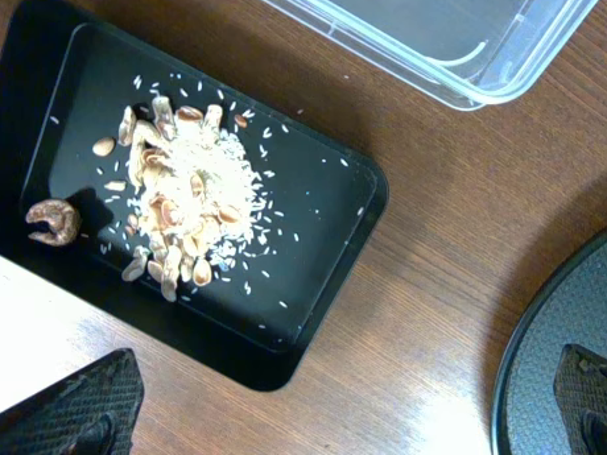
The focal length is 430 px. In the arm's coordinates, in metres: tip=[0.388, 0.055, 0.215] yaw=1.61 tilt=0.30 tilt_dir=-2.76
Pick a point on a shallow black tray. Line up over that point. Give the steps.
Shallow black tray: pixel (8, 112)
Going straight down, the gripper lands at: (383, 215)
Gap right in the image ≈ -0.260 m
Gap up in the image ≈ 0.069 m
Image right, in the arm's axes = (cos(yaw), sin(yaw)) = (cos(1.61), sin(1.61)) = (-0.039, 0.999)
Image up, in the arm's axes = (-sin(yaw), cos(yaw)) = (-0.999, -0.039)
Move = gap right · image right + gap up · image up = -0.260 · (-0.039, 0.999) + 0.069 · (-0.999, -0.039) = (-0.059, -0.262) m
Target = tip + move = (0.388, 0.055) + (-0.059, -0.262) = (0.329, -0.207) m
Length of the move = √((-0.059)² + (-0.262)²) = 0.269 m
Already lined up (within 0.02 m)? 0.269 ≥ 0.02, so no
